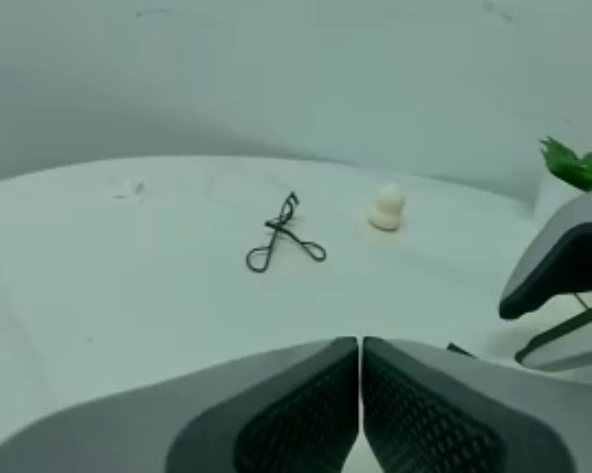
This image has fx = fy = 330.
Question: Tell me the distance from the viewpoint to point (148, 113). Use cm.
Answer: 45.7 cm

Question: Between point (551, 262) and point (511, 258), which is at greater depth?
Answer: point (511, 258)

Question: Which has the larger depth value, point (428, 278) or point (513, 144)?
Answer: point (513, 144)

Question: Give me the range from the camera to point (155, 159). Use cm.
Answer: 41.3 cm

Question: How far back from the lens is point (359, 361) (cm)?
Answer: 10.9 cm

